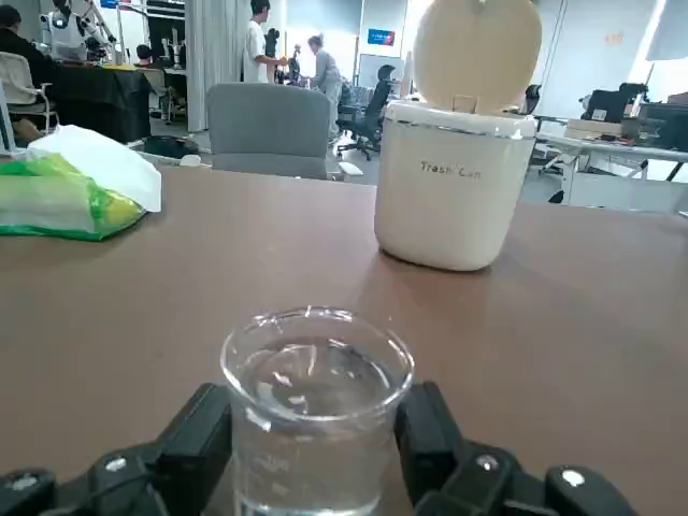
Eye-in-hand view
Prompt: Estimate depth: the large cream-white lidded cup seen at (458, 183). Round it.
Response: 13 inches

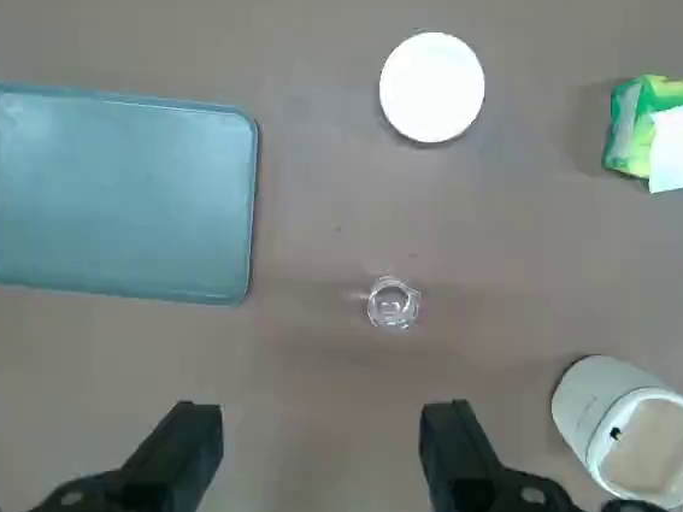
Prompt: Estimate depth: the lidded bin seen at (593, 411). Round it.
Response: 20 inches

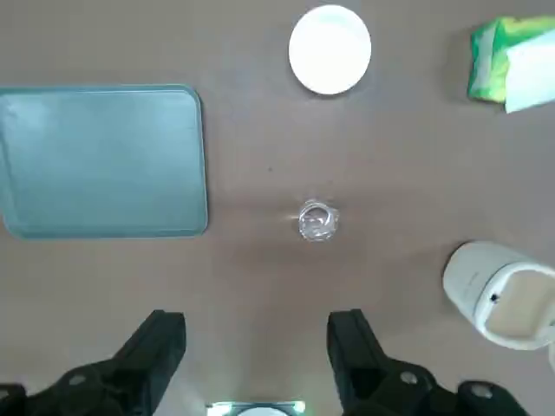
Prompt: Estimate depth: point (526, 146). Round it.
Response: 22 inches

